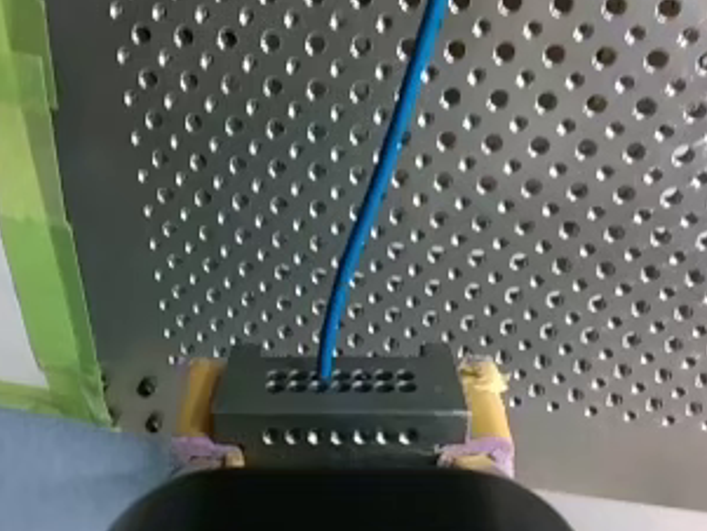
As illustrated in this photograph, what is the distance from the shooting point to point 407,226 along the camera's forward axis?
346 mm

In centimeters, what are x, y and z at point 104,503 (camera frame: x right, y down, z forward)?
(-18.2, 17.5, 51.1)

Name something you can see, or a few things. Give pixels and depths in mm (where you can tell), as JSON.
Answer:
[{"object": "dark connector block", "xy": [351, 426], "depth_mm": 107}, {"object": "cable", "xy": [379, 182]}]

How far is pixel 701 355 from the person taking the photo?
35.8 cm

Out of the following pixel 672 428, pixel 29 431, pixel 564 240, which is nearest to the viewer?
pixel 564 240

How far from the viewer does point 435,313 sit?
37.0cm

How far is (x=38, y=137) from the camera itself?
1.158 ft

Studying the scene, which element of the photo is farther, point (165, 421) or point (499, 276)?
point (165, 421)

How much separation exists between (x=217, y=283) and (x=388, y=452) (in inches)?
11.21

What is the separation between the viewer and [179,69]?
0.32 metres

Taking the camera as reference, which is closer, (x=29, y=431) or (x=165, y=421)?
(x=165, y=421)

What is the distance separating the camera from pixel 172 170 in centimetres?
35.0

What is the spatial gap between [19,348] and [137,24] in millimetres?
229

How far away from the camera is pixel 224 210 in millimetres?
357

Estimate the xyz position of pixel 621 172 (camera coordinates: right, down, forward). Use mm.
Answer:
(117, -41, 316)

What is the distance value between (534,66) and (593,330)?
0.459 feet

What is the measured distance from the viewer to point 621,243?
33.3cm

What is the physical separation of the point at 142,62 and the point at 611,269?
0.24m
